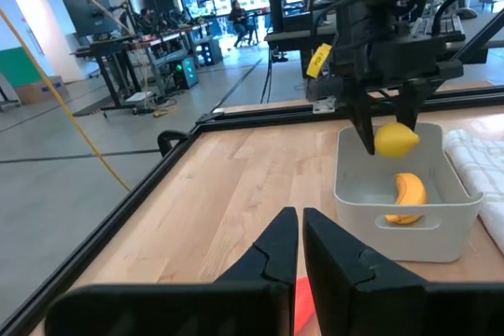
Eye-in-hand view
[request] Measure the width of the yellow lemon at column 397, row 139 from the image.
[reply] ~44mm
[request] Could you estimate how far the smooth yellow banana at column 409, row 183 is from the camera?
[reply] ~377mm
